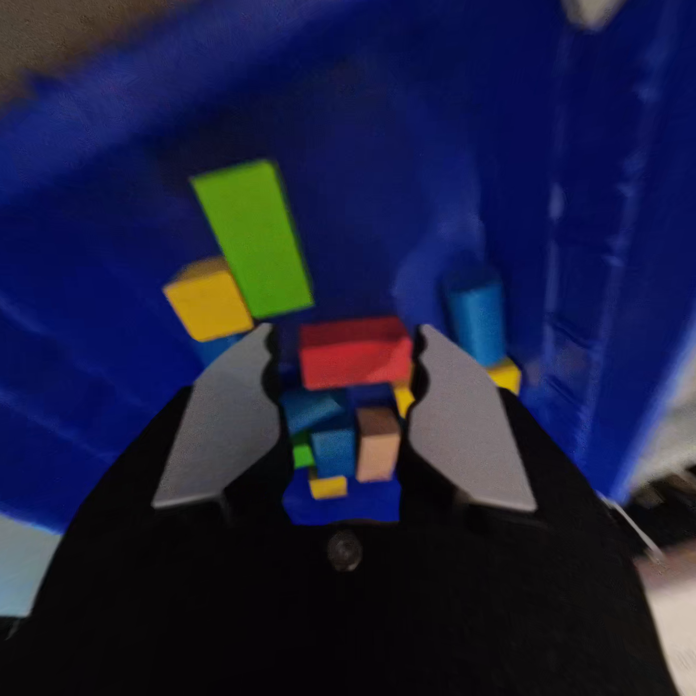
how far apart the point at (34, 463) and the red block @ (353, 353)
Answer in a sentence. They're about 134 millimeters apart.
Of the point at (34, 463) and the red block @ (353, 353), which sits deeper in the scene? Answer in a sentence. It's the red block @ (353, 353).
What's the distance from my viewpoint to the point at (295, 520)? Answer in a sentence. It's roughly 260 millimeters from the lens.
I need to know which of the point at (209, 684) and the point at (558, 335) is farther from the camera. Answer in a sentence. That would be the point at (558, 335).
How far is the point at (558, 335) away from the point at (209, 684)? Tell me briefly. roughly 167 millimeters
